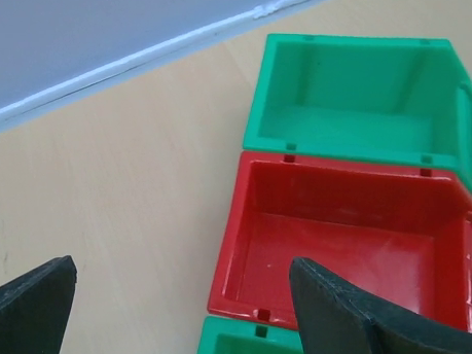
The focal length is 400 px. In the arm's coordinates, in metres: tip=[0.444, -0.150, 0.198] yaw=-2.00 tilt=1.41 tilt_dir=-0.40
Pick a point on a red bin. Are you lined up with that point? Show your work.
Red bin: at (349, 247)
Spot straight below the gripper: (215, 333)
Offset right in the image ≈ 0.102 m
Offset up in the image ≈ 0.082 m
Image right, in the arm's axes = (cos(yaw), sin(yaw)) = (cos(-2.00), sin(-2.00)) = (-0.416, -0.909)
Image up, in the arm's axes = (-sin(yaw), cos(yaw)) = (0.909, -0.416)
Move = offset right · image right + offset up · image up = 0.102 · (-0.416, -0.909) + 0.082 · (0.909, -0.416) = (0.032, -0.127) m
Target = tip + move = (0.444, -0.150) + (0.032, -0.127) = (0.476, -0.277) m
Distance to move = √(0.032² + (-0.127)²) = 0.131 m
Lined up (within 0.02 m)? 0.131 ≥ 0.02, so no
